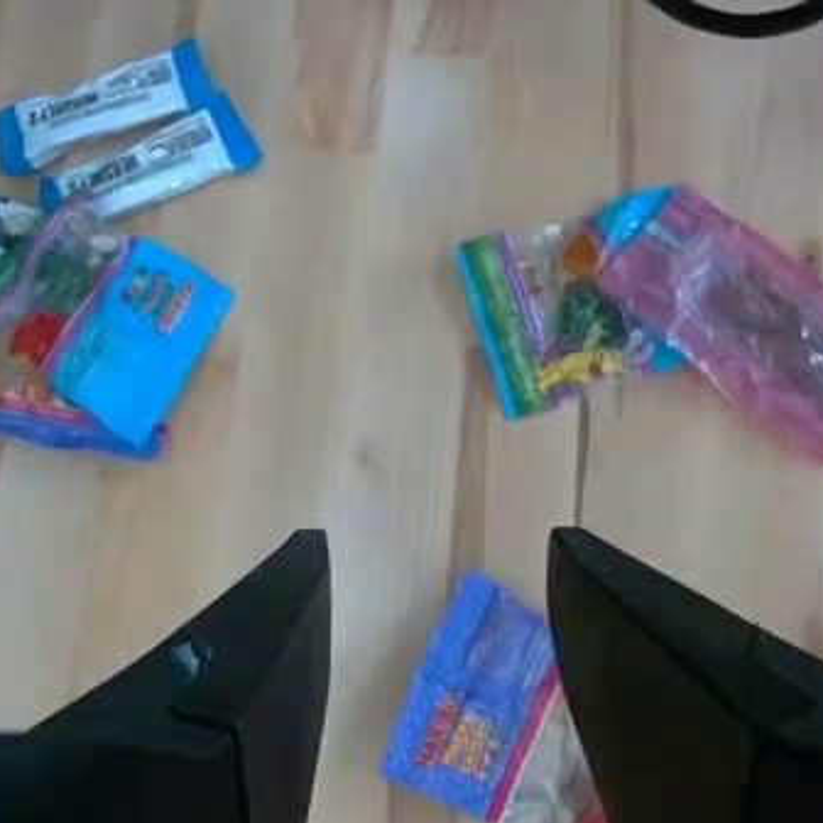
Q: Determine the axial distance between the fingertips and the blue packet seen at [128, 351].
(A) 8 inches
(B) 5 inches
A: A
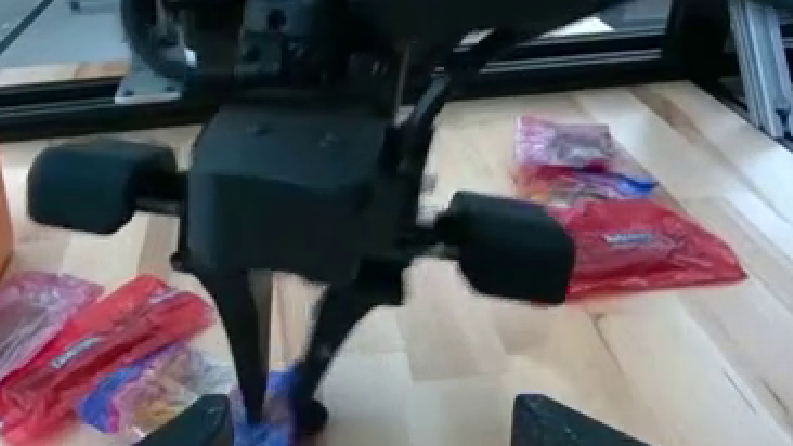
Q: Determine the axial distance between the fingertips and the red wrapper seen at [148, 317].
(A) 8 inches
(B) 6 inches
A: A
